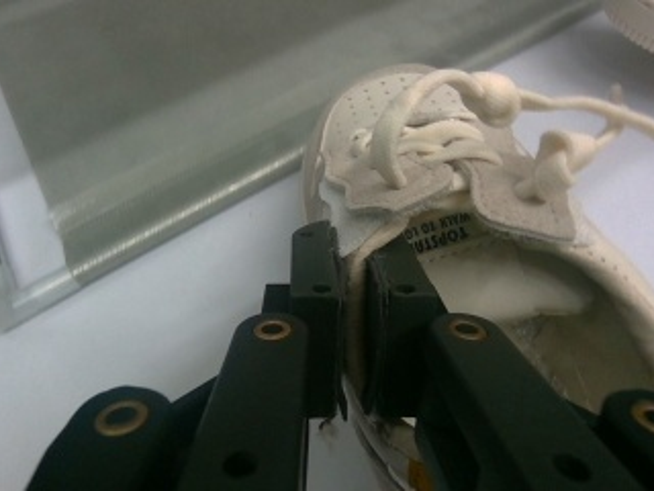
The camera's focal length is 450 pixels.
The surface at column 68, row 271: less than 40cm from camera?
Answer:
Yes.
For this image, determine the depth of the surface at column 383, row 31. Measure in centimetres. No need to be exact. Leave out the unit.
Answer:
26
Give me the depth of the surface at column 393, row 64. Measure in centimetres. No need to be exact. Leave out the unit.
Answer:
24
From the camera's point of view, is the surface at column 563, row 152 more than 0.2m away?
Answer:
No.
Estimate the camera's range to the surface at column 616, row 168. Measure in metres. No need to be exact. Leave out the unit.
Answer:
0.20
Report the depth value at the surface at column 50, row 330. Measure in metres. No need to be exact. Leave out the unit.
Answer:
0.17
